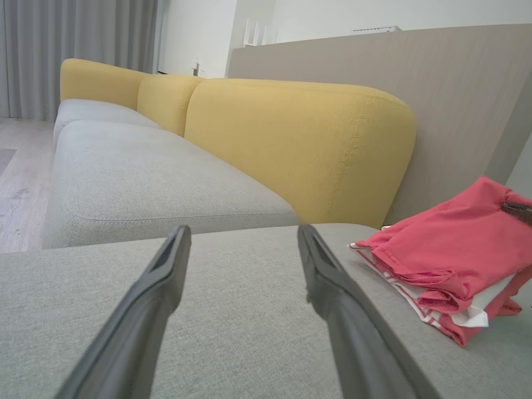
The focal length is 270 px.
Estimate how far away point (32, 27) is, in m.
2.512
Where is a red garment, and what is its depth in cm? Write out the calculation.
Position in the image: (462, 245)
Edge pixels: (446, 202), (490, 285)
Size in pixels = sqrt((490 - 446)^2 + (285 - 202)^2) = 94 px
Real size: about 11.5 cm
Depth = focal length * real size / size in pixels = 270 * 11.5 / 94 = 33.0 cm
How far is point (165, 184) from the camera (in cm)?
59.4
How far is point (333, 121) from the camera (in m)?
0.692
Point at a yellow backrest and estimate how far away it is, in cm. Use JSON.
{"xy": [317, 137], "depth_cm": 72.9}
